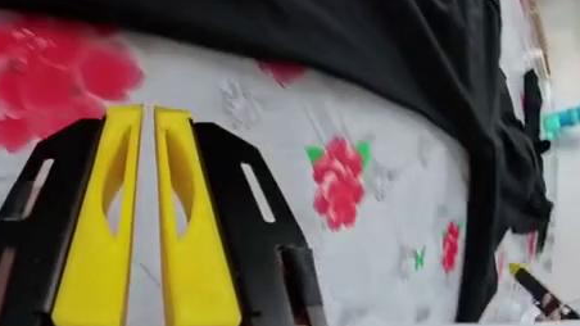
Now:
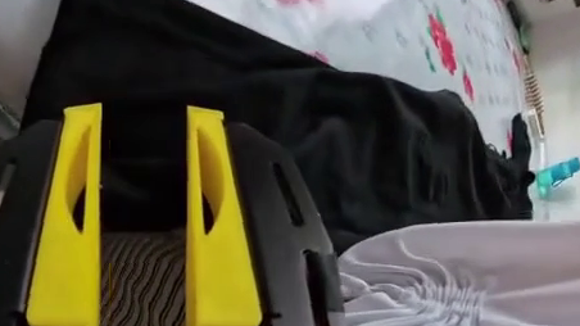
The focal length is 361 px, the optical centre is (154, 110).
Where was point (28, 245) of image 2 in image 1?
on the gripper
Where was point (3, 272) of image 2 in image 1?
on the gripper
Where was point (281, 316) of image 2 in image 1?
on the gripper
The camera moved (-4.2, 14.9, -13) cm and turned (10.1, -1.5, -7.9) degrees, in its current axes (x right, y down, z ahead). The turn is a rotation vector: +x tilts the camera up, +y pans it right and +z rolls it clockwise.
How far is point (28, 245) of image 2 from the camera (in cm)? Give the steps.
In image 1: it moves with the camera, so can't triangulate
Depth by eye ~ 7.3 cm
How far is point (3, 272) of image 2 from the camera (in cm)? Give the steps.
In image 1: it moves with the camera, so can't triangulate
Depth by eye ~ 6.7 cm
